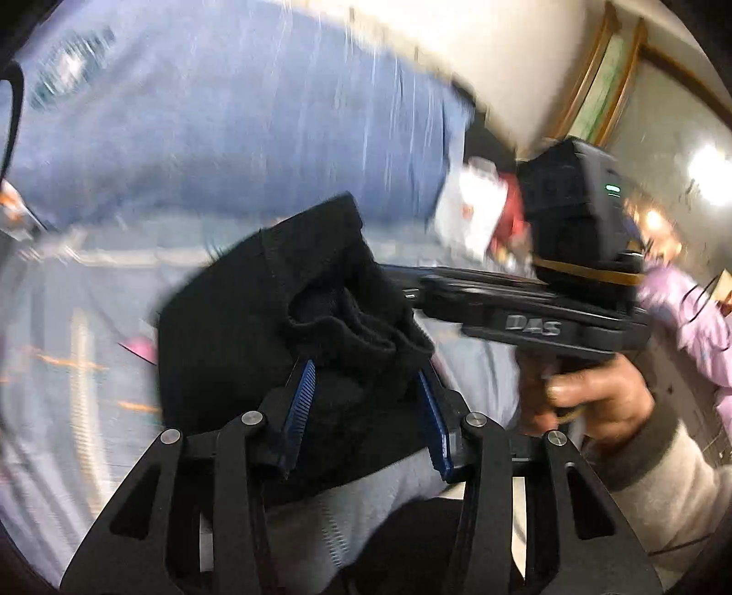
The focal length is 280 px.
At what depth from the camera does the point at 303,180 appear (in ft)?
1.655

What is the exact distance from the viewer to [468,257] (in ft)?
2.373

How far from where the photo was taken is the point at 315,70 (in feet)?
1.332

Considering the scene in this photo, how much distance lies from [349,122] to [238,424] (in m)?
0.593

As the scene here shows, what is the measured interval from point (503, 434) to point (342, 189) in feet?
1.904

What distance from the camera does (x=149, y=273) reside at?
0.817 ft

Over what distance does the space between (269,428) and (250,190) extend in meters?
0.476

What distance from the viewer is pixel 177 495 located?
0.044 meters

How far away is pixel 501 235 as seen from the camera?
79.9cm

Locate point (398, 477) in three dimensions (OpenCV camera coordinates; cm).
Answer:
(3.3, 16.2, 21.9)

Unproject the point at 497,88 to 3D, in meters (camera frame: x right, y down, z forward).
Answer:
(0.682, -1.066, 1.001)

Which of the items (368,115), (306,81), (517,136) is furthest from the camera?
(517,136)

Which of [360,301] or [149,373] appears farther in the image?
[149,373]

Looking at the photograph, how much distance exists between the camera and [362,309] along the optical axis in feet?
0.457

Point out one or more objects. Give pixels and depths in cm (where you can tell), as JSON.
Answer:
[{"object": "black pants", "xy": [275, 321]}, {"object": "grey patterned bedspread", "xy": [69, 321]}, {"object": "large blue checked pillow", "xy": [229, 115], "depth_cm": 35.3}]

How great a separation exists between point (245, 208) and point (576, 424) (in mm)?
547

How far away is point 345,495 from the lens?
0.604 ft

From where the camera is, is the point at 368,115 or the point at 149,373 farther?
the point at 368,115
